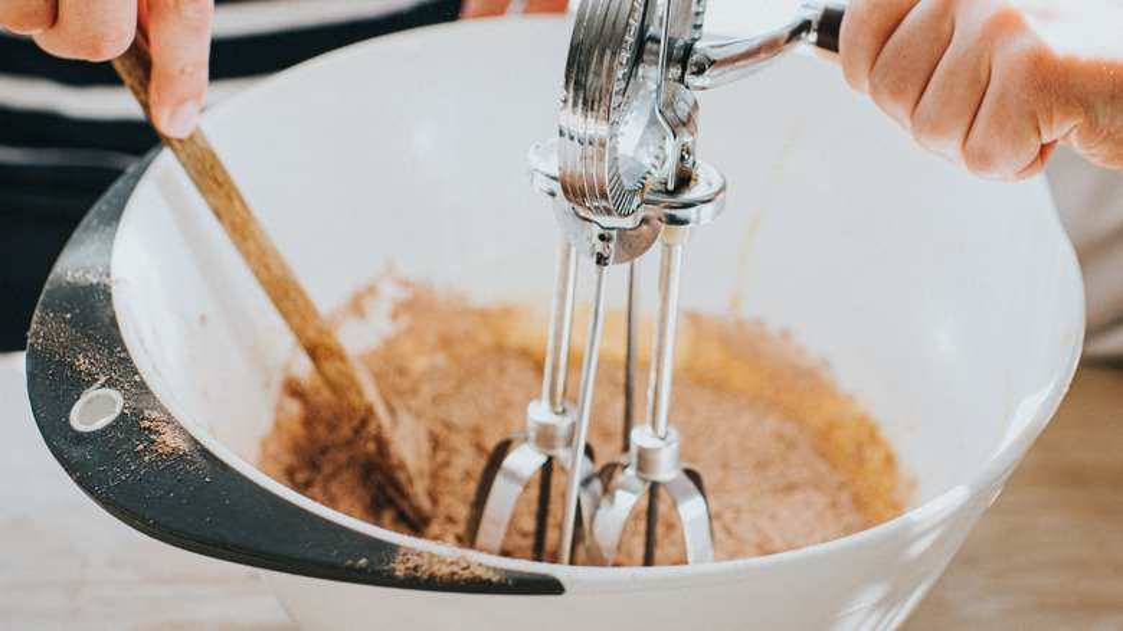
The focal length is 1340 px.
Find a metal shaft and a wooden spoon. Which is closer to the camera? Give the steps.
Metal shaft: pixel (583, 415), depth: about 42.2 cm
Wooden spoon: pixel (298, 309), depth: about 48.4 cm
Comparison: 42.2 < 48.4
Answer: metal shaft
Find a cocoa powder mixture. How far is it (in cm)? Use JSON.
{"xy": [494, 373], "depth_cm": 58.2}
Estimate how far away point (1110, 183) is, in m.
0.611
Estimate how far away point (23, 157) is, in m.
0.658
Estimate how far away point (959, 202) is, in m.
0.518
